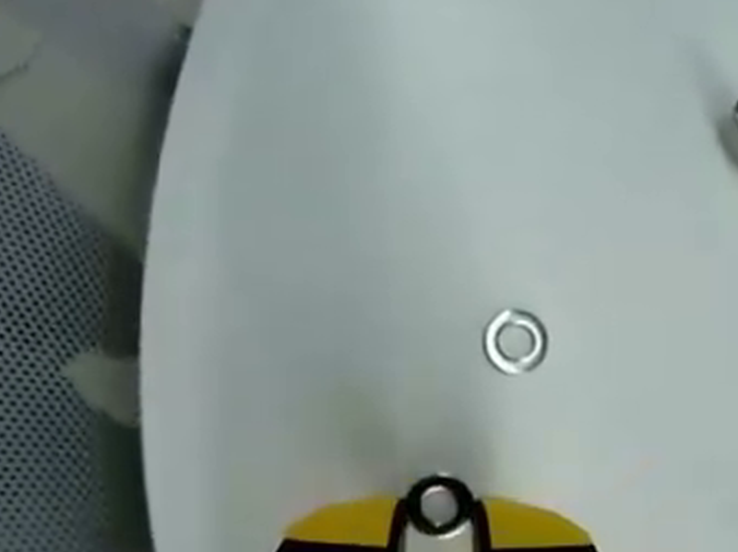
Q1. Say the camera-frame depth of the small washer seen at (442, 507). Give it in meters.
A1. 0.119 meters

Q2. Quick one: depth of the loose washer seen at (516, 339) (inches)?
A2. 5.3 inches

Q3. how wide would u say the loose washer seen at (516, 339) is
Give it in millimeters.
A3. 19 millimeters

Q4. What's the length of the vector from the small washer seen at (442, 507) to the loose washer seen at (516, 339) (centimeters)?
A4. 5.3 centimeters

